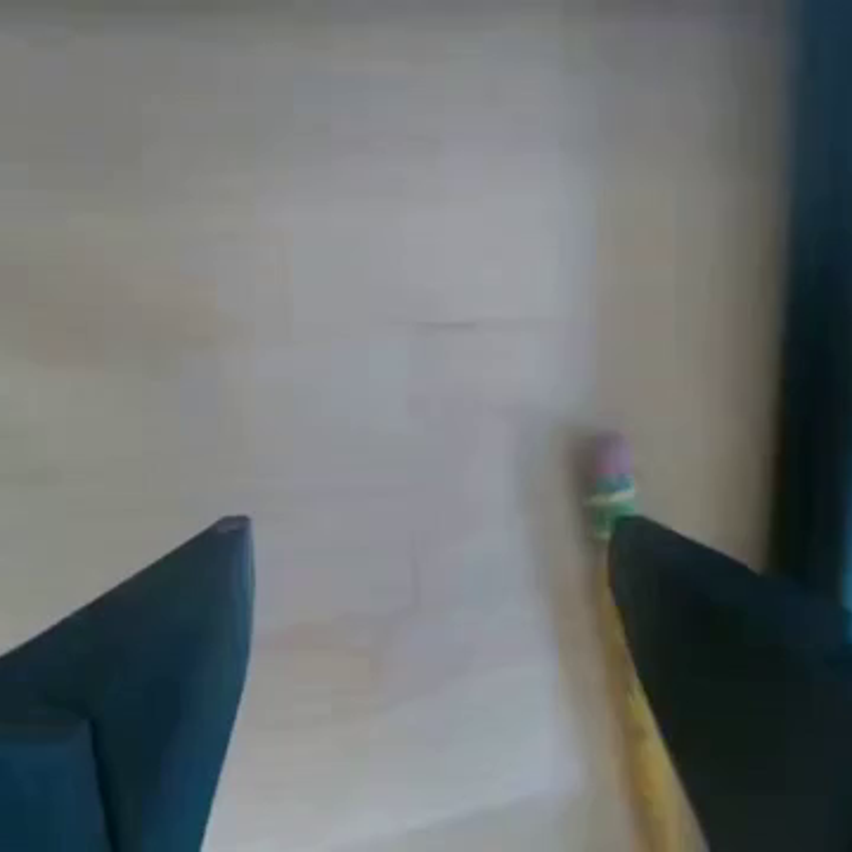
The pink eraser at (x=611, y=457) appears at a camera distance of 13.2cm.
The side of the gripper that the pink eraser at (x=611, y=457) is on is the right.
